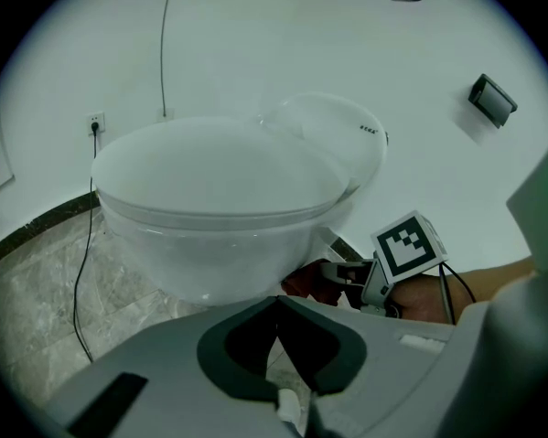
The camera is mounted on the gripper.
> depth check: the point at (193, 200) beyond the point at (337, 151)? Yes or no?
no
> For this photo, is the point at (240, 311) or the point at (402, 200) closer to the camera?
point at (240, 311)
> Does the point at (324, 315) appear deeper in the image than the point at (316, 168)? Yes or no?
no
> Give me the range from the camera to the point at (276, 301). Report lengths in inches. Leave out the unit.
3.7
> Kindly provide the distance between the point at (402, 200) and the point at (316, 168). Report lengths in inches. Leave out the unit.
21.9
> If you stretched a string from the point at (276, 301) straight to the point at (193, 200), how long would it be? Report lengths in inches. Leave out the unit.
3.9
> What distance is there between the point at (324, 315) and the point at (240, 311)? Report lengths in inches. Leave out the unit.
2.1
